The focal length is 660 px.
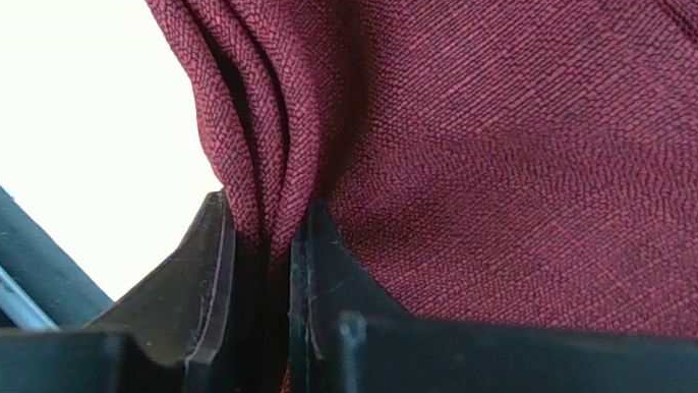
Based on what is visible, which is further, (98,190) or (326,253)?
(98,190)

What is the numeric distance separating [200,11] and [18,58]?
0.074 meters

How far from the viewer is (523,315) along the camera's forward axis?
5.85 inches

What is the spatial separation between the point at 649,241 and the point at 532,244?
2.2 cm

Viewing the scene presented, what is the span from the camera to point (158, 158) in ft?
0.522

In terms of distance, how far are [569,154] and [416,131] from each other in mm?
30

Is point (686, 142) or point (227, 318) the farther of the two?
point (686, 142)

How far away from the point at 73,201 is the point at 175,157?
3.3 cm

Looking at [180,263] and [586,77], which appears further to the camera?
[586,77]

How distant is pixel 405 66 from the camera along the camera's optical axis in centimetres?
13.8

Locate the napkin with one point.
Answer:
[598,80]

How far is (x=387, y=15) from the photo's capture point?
13.6 centimetres

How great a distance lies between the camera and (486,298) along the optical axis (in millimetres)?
149

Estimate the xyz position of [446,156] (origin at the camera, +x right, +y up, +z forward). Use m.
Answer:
(0.020, 0.009, 0.142)

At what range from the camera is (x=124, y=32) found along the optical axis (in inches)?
5.96

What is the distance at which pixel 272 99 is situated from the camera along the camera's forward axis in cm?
12.2

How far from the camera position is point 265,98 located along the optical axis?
120mm

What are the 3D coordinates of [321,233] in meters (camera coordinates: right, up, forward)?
(-0.005, -0.006, 0.119)
